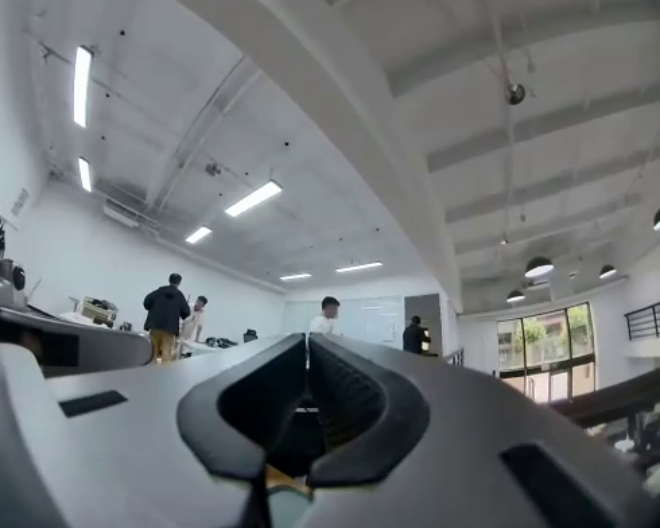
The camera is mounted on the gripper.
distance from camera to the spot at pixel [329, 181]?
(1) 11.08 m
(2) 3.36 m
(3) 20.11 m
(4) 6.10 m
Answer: (2) 3.36 m
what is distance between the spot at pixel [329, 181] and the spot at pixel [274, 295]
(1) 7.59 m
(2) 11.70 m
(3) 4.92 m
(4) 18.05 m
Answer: (3) 4.92 m
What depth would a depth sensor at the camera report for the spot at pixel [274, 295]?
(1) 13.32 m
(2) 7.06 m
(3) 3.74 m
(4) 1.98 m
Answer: (2) 7.06 m
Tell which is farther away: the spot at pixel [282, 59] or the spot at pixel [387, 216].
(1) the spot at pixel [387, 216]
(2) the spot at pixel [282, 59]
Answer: (1) the spot at pixel [387, 216]
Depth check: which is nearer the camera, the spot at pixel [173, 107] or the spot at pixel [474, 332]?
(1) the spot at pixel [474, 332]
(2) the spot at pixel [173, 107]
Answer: (2) the spot at pixel [173, 107]
